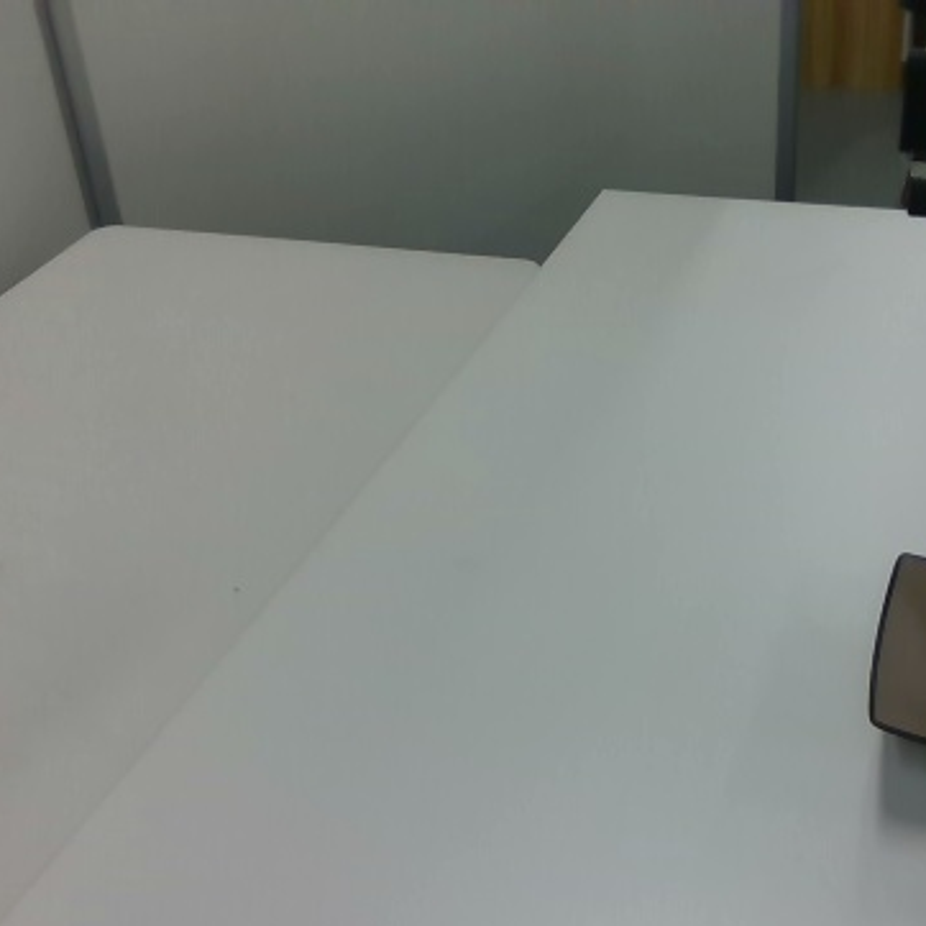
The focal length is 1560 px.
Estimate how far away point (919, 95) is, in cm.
91.4
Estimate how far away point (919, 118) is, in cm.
94.6
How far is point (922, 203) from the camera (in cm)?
96.1
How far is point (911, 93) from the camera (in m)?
0.916
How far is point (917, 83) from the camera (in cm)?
91.2
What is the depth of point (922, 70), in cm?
90.8
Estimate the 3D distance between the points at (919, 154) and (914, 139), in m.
0.010
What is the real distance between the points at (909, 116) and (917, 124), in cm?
2.7
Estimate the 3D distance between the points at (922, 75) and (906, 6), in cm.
5.5
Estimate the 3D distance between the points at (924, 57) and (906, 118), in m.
0.035
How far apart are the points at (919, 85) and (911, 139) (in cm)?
3.1
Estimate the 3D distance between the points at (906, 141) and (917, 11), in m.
0.077
